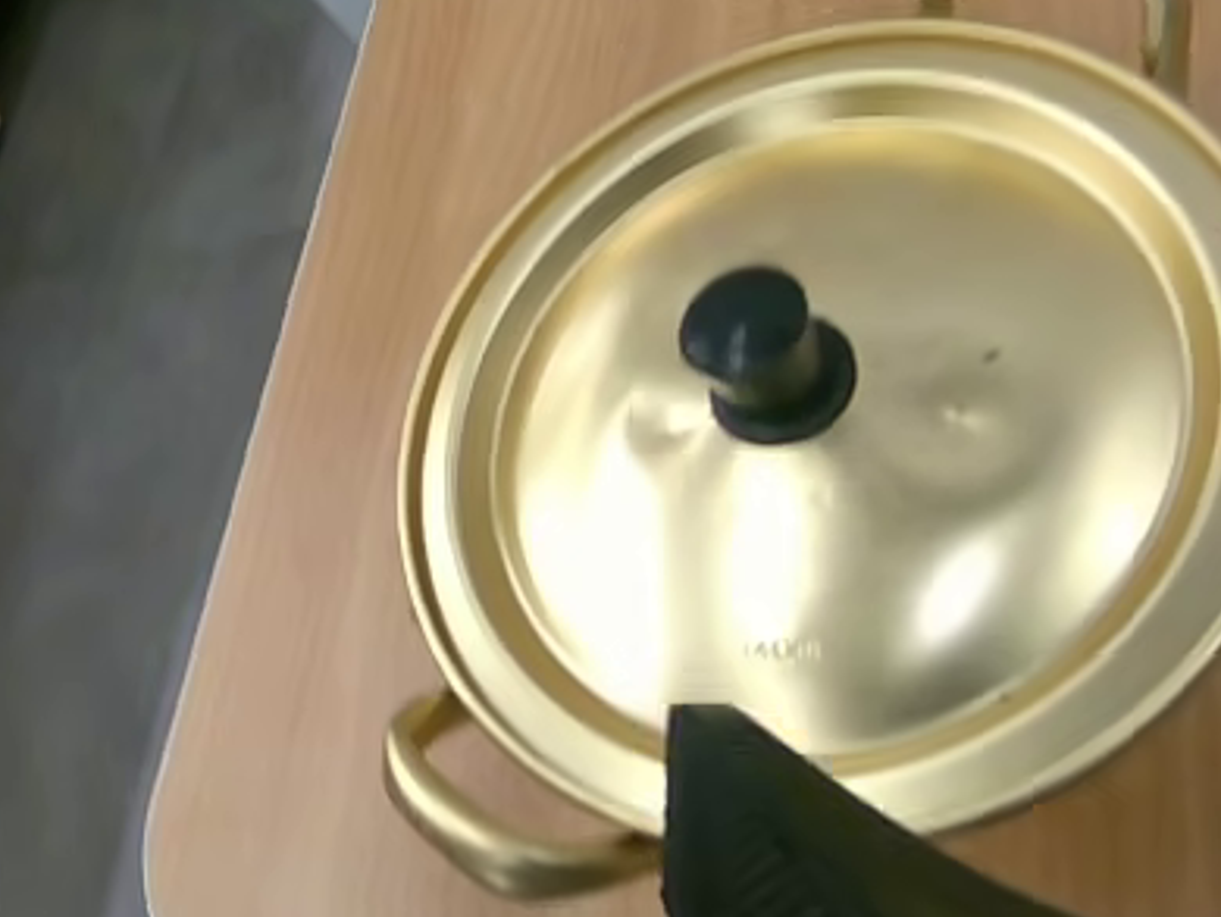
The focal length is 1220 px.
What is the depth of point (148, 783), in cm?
141.0
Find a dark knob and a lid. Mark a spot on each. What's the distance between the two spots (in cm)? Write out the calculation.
Dark knob: pixel (777, 367), depth ≈ 20.7 cm
Lid: pixel (865, 408), depth ≈ 22.0 cm
Difference across the image ≈ 2.0 cm
Depth difference = 22.0 - 20.7 = 1.3 cm
Total distance = √(difference across the image² + depth difference²) = √(2.0² + 1.3²) = 2.4 cm
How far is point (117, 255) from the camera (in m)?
1.878
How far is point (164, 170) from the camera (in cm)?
189.0
